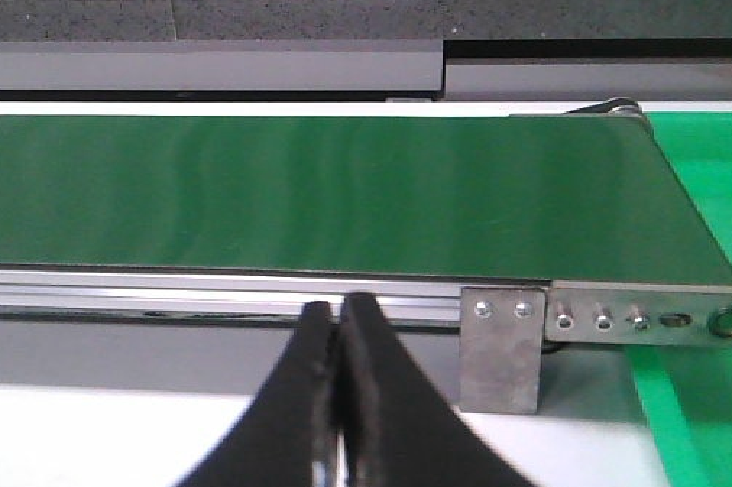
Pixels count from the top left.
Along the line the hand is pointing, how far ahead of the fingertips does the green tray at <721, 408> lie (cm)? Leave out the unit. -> 16
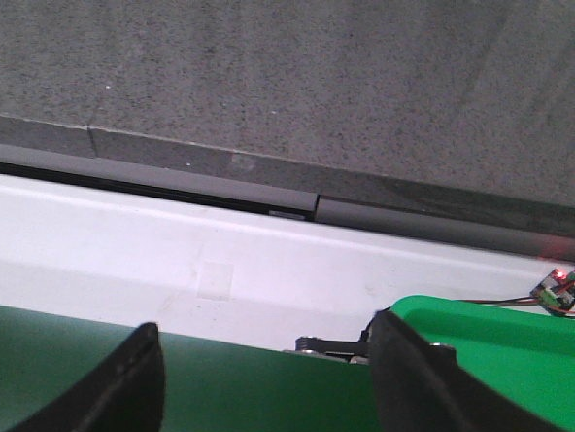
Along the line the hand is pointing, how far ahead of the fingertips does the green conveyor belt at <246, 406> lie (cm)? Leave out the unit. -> 17
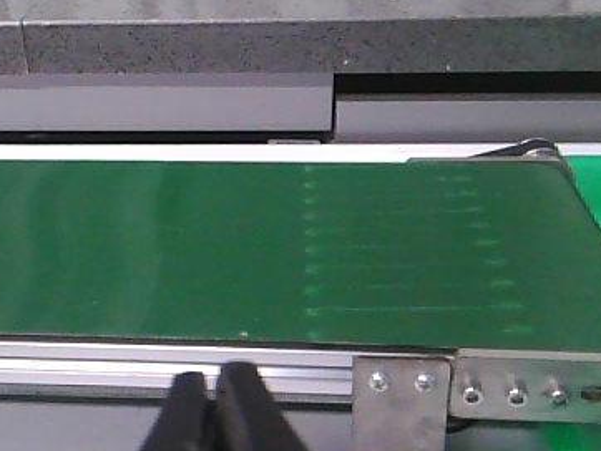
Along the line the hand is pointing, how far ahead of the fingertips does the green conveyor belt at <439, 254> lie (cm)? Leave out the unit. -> 22
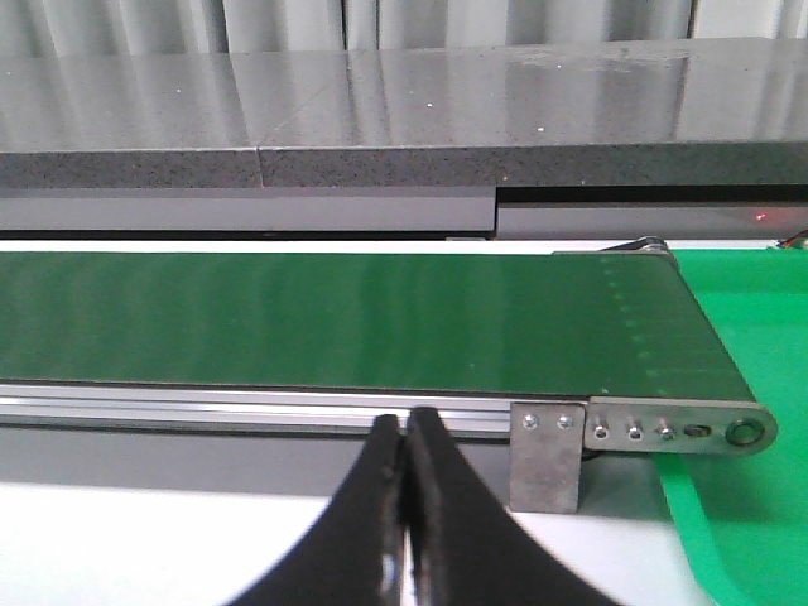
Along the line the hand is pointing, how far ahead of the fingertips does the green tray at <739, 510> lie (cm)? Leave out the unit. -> 15
